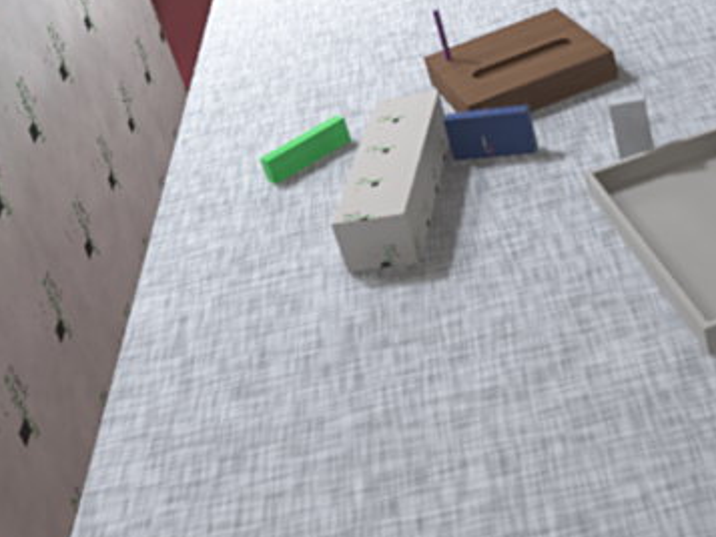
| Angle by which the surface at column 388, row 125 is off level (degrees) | 0° |
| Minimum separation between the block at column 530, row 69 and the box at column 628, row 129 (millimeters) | 134 mm |
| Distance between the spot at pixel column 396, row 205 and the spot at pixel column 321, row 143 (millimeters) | 216 mm |
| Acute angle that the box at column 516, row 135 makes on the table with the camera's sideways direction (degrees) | 18° |
